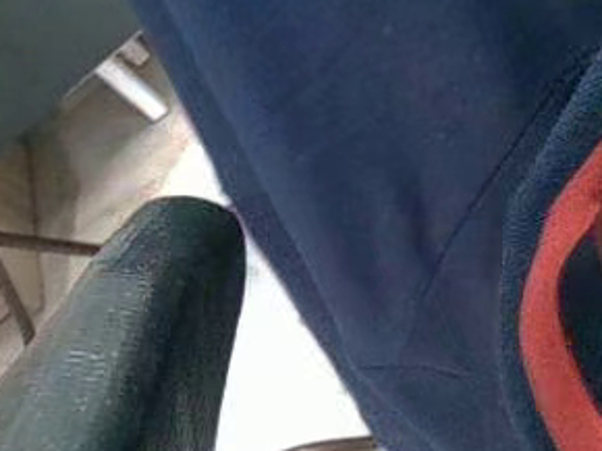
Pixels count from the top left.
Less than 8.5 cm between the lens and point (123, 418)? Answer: yes
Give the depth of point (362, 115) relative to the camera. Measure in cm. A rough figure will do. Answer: approx. 15 cm
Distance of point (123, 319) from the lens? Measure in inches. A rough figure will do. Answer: approx. 3 in
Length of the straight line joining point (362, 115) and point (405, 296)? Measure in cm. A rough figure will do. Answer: approx. 5 cm
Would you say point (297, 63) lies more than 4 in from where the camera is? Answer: yes
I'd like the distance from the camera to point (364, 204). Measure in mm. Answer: approx. 165 mm
